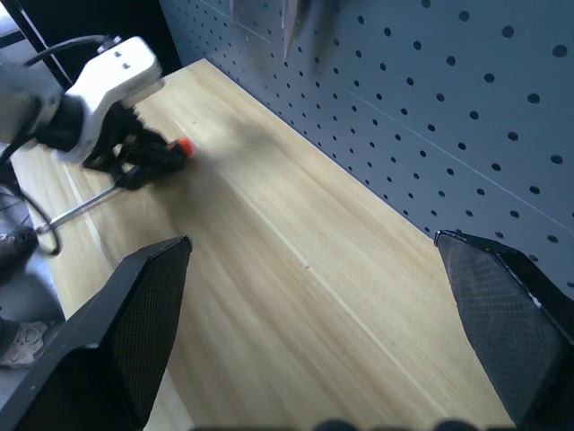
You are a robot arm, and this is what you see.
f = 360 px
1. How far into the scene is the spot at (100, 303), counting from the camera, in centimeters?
It's roughly 6.7 cm from the lens.
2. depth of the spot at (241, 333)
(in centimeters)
Maybe 28.1 cm.
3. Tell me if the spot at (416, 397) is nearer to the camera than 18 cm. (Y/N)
N
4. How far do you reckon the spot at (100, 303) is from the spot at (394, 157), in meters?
0.268 m
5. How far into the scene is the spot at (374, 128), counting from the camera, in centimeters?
Estimated at 29.5 cm.
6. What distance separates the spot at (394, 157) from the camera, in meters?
0.294 m, roughly.
